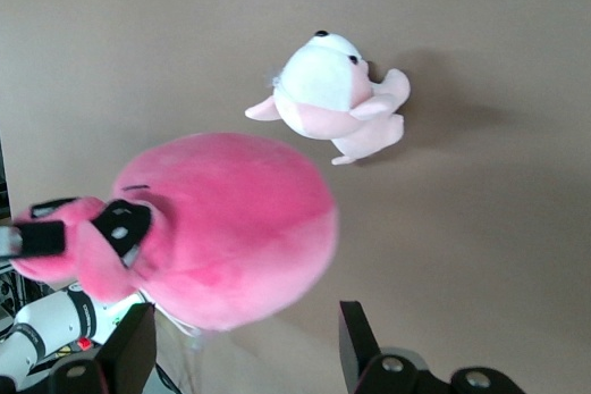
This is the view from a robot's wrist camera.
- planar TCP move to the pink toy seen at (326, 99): 6.5 centimeters to the right, 8.6 centimeters up
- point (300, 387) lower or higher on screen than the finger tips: lower
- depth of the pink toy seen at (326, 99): 44.3 centimeters
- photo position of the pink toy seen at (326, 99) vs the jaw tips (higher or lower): higher
